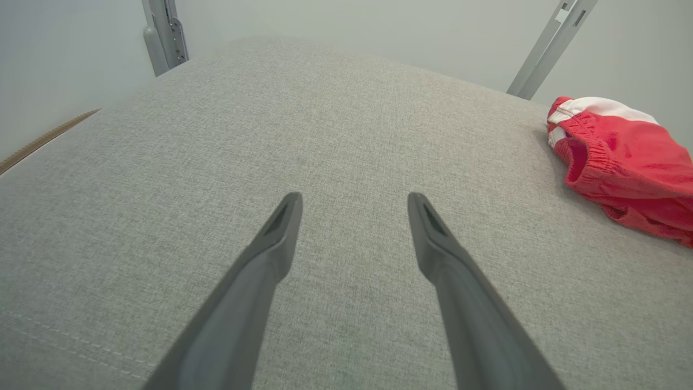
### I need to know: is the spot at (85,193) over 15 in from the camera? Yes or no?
No.

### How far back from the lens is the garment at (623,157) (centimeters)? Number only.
23.9

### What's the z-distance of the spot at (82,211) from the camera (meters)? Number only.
0.160

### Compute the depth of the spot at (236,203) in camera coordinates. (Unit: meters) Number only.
0.181

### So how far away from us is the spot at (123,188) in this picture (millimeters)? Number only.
175

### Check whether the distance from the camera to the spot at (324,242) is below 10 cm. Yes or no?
No.

